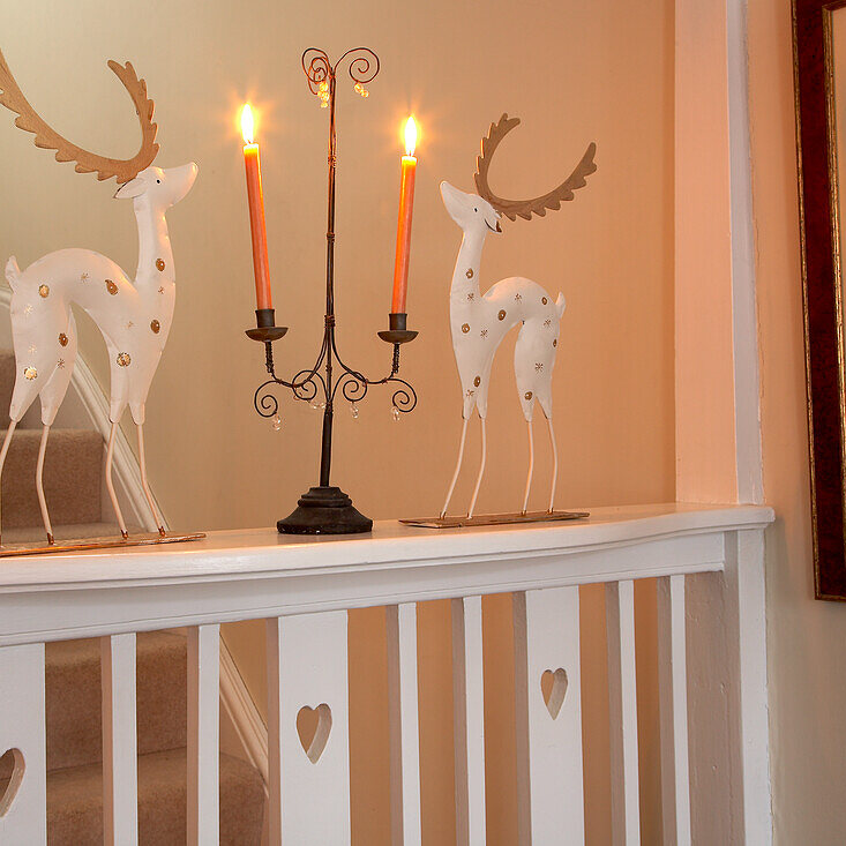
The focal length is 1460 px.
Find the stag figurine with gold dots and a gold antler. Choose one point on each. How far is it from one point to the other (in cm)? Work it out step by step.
Stag figurine with gold dots: at (94, 294), depth ≈ 138.5 cm
Gold antler: at (62, 142), depth ≈ 135.1 cm
Offset across the image ≈ 14.1 cm
Depth offset = 138.5 − 135.1 = 3.4 cm
Total distance = √(offset across the image² + depth offset²) = √(14.1² + 3.4²) = 14.5 cm
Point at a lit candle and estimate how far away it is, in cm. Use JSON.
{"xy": [255, 210], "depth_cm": 148.4}
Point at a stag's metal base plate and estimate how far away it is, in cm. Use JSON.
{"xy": [81, 545], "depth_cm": 134.1}
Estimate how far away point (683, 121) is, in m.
1.756
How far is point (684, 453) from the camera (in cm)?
176.6
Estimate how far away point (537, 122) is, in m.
1.957
